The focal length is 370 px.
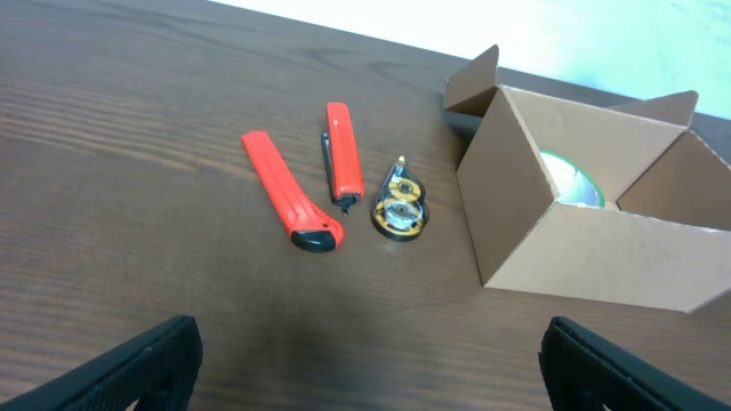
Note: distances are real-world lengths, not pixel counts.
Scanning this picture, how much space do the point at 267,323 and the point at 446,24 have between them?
1.675ft

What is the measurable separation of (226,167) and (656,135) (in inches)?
15.32

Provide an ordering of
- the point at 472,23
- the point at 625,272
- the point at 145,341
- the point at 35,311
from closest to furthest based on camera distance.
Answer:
the point at 145,341
the point at 35,311
the point at 625,272
the point at 472,23

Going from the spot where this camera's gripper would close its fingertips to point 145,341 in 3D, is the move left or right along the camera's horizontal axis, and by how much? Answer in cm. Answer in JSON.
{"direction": "left", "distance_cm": 4.5}

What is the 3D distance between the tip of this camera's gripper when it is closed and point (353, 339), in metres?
0.148

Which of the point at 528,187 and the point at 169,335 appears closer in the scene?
the point at 169,335

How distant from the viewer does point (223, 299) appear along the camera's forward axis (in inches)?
9.18

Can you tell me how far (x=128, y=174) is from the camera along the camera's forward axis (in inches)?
11.17

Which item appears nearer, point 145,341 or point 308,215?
point 145,341

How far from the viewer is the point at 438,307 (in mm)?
264

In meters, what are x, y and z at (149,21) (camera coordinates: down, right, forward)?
(-0.227, -0.269, 0.449)

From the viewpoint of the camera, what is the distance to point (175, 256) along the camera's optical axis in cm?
24.6

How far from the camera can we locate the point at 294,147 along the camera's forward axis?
1.142 ft

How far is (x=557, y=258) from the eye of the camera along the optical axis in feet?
0.838

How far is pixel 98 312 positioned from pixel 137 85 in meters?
0.244

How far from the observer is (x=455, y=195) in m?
0.353

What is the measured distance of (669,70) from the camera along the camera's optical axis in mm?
608

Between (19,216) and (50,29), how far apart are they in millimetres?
271

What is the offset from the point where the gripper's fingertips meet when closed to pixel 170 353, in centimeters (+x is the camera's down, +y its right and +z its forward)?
(-0.1, -4.4, -1.3)

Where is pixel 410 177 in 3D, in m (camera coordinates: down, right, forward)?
(-0.026, 0.038, 0.334)

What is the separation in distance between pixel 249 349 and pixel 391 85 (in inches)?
14.34

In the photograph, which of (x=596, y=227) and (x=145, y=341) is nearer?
(x=145, y=341)

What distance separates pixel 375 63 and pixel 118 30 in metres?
0.308

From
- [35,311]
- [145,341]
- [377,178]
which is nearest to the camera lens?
[145,341]

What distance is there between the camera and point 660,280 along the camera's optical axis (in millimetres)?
275

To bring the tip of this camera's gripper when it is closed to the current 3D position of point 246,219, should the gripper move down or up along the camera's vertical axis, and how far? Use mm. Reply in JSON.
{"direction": "up", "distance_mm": 24}

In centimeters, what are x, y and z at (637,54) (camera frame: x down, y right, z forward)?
(-24.5, 43.3, 58.9)
